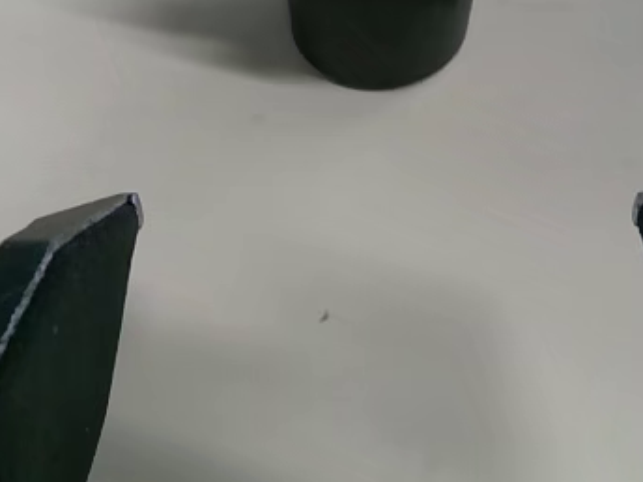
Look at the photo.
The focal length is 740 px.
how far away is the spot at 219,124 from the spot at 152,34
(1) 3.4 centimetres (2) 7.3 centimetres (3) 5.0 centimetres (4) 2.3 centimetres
1
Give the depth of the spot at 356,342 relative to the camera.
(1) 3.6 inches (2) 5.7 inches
2
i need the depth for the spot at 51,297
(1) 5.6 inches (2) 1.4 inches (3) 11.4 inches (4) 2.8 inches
4
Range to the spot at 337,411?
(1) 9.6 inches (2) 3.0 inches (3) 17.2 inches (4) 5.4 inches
4
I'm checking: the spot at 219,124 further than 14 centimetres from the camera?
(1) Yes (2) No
1
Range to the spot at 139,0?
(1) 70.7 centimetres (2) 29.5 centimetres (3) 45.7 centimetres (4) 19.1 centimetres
4
